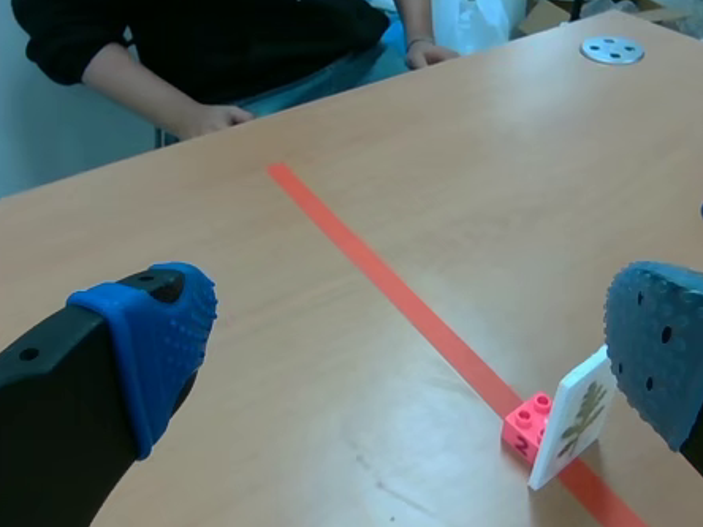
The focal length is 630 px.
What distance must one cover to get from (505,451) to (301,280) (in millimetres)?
199

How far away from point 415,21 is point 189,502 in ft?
3.02

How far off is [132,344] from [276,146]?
545 millimetres

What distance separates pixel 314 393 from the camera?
39.9cm

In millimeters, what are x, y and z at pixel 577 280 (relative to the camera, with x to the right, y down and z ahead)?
(170, 13, 467)

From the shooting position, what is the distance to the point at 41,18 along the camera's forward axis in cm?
82.5

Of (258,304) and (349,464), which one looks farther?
(258,304)

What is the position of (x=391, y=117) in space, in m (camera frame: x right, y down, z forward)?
(0.043, -0.156, 0.664)

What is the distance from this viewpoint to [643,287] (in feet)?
0.36

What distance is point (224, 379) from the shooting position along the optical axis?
0.41m

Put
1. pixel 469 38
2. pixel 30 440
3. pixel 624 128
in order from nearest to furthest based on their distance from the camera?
pixel 30 440 < pixel 624 128 < pixel 469 38

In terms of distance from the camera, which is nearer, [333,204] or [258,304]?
[258,304]

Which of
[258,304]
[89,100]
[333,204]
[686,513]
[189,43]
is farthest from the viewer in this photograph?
[89,100]

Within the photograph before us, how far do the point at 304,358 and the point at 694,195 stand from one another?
1.231ft

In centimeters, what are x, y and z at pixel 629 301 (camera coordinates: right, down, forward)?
(5.2, 0.7, 11.5)

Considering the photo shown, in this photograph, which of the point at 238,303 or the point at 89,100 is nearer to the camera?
the point at 238,303

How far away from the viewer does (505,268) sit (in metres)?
0.48

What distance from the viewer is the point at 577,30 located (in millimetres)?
828

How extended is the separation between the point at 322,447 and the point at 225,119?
62.5 cm

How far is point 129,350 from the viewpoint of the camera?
0.323 ft

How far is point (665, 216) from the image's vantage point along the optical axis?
521 mm

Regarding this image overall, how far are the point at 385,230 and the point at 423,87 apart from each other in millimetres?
266

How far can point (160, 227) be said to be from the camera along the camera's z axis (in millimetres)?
536
